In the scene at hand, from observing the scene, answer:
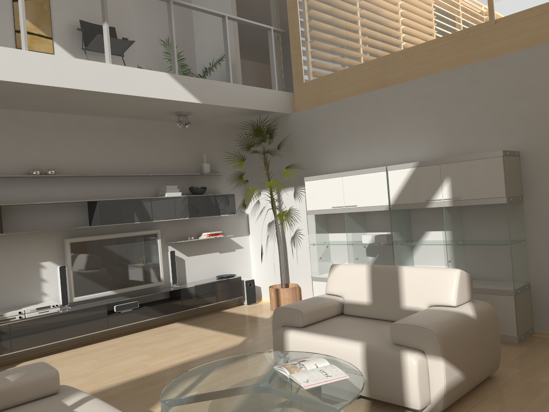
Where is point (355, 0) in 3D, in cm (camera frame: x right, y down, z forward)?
(100, -255, 590)

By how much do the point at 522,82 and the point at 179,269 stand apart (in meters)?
4.65

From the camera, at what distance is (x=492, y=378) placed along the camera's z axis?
3.57m

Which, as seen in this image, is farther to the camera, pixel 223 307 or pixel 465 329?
pixel 223 307

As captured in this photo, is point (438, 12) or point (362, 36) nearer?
point (438, 12)

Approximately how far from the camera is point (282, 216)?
20.3 ft

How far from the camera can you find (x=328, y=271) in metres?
6.22

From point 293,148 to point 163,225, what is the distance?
6.79 feet

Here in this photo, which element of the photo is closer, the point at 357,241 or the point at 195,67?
the point at 357,241

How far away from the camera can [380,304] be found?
386 centimetres

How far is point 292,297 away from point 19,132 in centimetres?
387

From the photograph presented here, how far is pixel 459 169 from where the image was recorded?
4.55 m

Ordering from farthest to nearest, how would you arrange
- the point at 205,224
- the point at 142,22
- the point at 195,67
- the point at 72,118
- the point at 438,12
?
the point at 195,67
the point at 142,22
the point at 205,224
the point at 72,118
the point at 438,12

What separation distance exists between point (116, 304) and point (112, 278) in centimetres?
36

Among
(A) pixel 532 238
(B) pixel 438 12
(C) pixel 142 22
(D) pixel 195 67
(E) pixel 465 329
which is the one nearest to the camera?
(E) pixel 465 329

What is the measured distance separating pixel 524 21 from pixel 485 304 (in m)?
2.80

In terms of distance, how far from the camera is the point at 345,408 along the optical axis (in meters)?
3.25

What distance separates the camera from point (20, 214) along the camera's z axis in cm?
519

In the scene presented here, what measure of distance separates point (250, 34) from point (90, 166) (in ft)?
20.9

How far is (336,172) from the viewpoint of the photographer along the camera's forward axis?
20.1 feet

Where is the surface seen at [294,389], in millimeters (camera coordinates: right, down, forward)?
(114, 1039, 2698)

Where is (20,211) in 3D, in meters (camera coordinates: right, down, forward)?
(-2.78, 0.06, 5.19)

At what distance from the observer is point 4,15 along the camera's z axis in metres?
5.20
